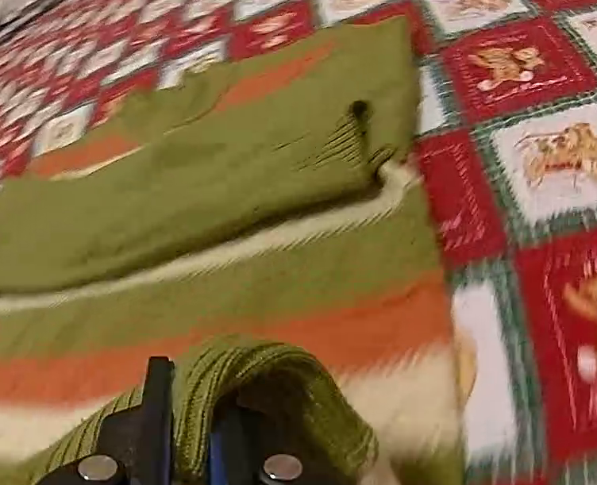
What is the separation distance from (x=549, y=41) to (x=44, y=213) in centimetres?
41.2

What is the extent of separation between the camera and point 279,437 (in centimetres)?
8.8

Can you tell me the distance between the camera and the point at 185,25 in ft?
1.840

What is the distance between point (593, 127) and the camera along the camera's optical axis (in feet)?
0.734

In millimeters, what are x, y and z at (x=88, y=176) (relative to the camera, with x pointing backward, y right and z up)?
(-389, -177, 57)

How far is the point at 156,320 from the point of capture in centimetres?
25.5

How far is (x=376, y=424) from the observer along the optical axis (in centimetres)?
17.5

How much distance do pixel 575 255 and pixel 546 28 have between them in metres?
0.190

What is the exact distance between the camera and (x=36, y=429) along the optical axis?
9.26 inches

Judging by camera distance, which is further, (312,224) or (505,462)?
(312,224)

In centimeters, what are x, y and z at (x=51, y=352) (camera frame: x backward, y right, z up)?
(-27.2, -15.1, -7.0)

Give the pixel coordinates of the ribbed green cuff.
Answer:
(256,398)

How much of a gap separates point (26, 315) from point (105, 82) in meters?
0.352

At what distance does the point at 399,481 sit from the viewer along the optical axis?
15.6cm

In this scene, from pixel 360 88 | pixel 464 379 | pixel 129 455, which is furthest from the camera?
pixel 360 88

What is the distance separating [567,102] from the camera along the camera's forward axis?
0.242 m

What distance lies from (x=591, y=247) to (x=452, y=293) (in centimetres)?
6.8

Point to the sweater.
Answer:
(176, 254)
